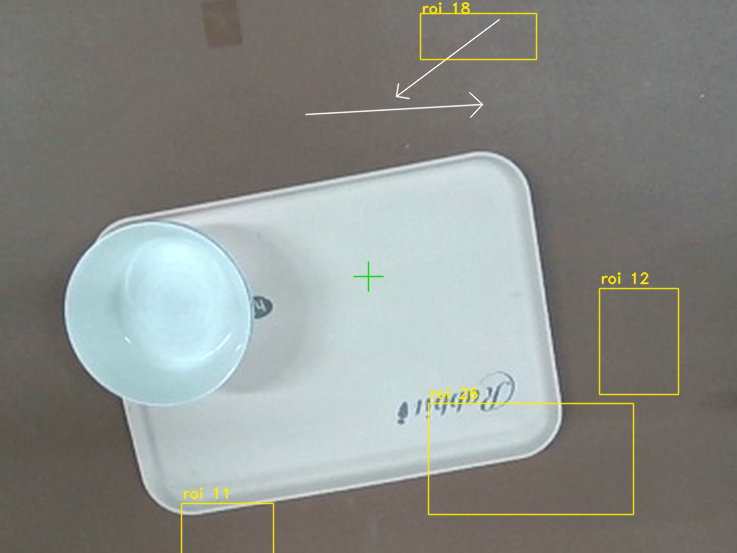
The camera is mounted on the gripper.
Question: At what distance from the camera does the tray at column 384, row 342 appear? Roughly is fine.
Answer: 55 centimetres

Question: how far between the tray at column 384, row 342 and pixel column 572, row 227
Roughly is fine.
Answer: 15 centimetres

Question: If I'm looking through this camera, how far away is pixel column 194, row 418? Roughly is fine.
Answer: 56 centimetres

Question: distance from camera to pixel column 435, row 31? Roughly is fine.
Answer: 52 centimetres

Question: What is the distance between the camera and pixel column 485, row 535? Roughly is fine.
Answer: 58 centimetres

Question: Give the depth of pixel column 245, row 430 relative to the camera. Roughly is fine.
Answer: 56 centimetres

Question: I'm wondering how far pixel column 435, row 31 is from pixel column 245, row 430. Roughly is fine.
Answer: 31 centimetres

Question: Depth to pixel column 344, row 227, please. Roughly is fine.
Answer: 54 centimetres

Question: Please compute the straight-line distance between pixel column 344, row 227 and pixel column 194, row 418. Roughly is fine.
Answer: 18 centimetres

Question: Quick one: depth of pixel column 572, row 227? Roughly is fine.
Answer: 54 centimetres

